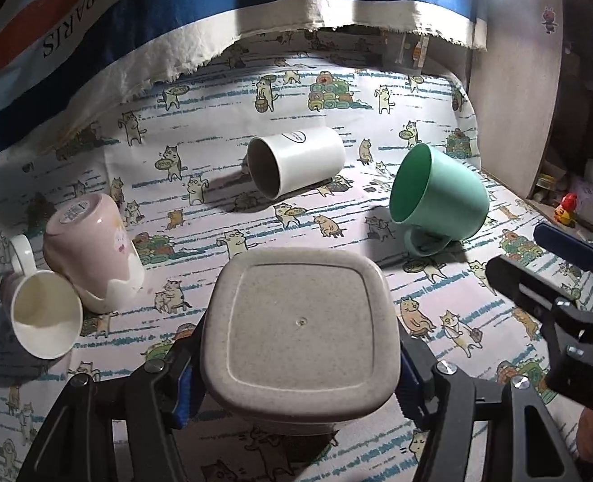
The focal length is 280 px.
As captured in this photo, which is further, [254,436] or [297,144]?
[297,144]

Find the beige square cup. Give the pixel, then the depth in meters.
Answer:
(299, 326), 0.089 meters

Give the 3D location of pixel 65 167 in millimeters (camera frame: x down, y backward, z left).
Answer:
(-109, -292, 342)

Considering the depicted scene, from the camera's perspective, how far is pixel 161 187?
1.168ft

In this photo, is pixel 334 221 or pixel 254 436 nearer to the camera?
pixel 254 436

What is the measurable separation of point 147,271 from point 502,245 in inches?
16.19

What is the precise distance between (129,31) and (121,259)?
8.70 inches

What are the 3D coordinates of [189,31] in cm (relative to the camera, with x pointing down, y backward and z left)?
(-20.5, -19.8, 10.5)

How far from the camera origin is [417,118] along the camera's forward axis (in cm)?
41.8

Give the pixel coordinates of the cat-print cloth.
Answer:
(457, 299)

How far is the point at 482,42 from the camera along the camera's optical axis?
305mm

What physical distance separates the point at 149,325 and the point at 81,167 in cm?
27.8

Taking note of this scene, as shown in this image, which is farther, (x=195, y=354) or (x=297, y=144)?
(x=297, y=144)

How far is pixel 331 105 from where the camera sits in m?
0.384

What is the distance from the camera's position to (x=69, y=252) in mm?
167

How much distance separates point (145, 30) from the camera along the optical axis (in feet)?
0.576

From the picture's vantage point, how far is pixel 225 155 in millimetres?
375

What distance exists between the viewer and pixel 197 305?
0.738 ft

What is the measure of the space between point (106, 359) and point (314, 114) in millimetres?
402
